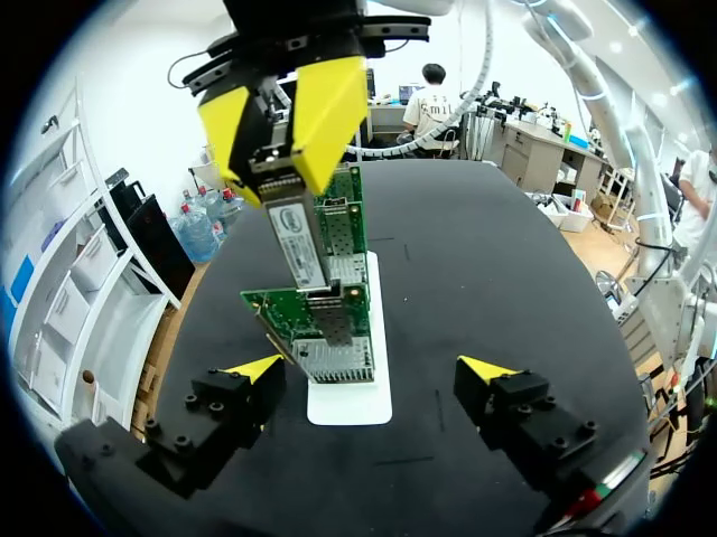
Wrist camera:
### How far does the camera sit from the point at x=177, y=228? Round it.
Around 1.28 m.

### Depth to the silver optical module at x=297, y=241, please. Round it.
I'd say 0.08 m.

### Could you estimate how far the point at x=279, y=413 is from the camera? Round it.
That's 0.19 m.

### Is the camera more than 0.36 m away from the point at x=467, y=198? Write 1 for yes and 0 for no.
1

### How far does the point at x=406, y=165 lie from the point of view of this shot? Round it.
0.59 m from the camera.

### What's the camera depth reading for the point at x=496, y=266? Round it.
0.31 m or so.

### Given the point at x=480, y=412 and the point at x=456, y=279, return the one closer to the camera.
I'd say the point at x=480, y=412.

